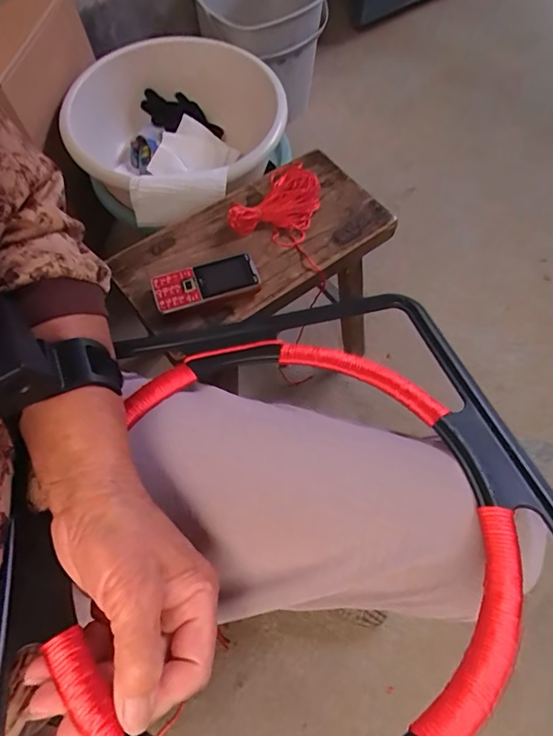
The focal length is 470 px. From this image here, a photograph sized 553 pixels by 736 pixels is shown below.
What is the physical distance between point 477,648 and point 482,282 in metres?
1.20

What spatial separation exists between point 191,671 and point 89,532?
8.9 cm

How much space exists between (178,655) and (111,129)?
93.0cm

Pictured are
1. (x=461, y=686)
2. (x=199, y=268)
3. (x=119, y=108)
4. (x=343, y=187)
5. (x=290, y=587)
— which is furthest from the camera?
(x=119, y=108)

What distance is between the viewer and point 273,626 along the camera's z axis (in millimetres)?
717

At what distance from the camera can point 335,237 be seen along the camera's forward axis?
658mm

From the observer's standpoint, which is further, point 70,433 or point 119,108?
point 119,108

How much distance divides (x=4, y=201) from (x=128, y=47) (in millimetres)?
857

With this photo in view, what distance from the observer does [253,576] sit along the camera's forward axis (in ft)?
0.98

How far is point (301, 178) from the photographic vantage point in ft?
2.16

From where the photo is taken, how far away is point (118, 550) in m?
0.23

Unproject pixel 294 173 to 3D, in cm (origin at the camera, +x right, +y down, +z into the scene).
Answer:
(2.6, -27.7, 66.7)

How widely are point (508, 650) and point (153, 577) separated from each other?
17.9 cm

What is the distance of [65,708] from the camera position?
0.23 m

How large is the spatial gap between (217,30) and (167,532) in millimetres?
1092

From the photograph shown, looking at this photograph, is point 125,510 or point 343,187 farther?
point 343,187

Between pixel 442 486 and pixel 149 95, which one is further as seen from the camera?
pixel 149 95

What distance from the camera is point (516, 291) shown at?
1.18 meters

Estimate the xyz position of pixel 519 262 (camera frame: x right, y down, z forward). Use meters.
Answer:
(0.599, -0.261, 1.161)

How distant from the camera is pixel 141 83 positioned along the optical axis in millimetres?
936

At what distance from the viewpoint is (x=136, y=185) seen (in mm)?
723

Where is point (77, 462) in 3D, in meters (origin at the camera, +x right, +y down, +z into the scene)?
(-0.112, 0.053, 0.265)

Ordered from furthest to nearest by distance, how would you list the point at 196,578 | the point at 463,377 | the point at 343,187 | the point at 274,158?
1. the point at 274,158
2. the point at 343,187
3. the point at 463,377
4. the point at 196,578
